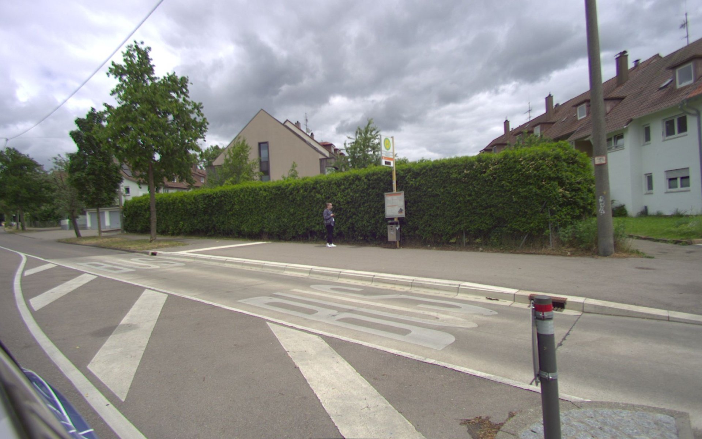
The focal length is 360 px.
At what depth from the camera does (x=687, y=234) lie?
11202 mm

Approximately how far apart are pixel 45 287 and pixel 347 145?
72.5 feet

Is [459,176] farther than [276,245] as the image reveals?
No

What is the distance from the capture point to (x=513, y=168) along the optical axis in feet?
35.5

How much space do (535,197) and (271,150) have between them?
3164cm

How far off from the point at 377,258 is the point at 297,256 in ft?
9.31

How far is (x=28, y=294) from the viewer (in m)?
7.44

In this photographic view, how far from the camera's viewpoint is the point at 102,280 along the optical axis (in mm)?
8988

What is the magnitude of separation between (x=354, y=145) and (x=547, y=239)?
19.1 metres

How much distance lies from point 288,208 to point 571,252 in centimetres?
1160

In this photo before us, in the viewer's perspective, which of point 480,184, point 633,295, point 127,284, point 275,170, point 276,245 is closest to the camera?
point 633,295

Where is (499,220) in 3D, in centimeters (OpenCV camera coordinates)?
(477, 6, 1132)

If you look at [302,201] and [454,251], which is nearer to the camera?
[454,251]

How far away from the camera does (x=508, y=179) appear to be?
431 inches

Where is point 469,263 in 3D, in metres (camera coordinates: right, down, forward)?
(3.16, 1.13, 9.31)

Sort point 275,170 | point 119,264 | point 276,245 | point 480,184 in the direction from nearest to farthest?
point 480,184, point 119,264, point 276,245, point 275,170

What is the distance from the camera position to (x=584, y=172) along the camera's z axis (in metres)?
10.5

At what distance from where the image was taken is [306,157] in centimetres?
3775

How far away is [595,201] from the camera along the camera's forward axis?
34.3ft

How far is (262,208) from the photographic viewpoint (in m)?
18.6

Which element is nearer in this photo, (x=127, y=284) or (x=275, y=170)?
(x=127, y=284)

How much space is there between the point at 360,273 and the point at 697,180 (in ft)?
65.4

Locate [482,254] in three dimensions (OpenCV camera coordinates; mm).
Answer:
(4047, 1031, 10773)
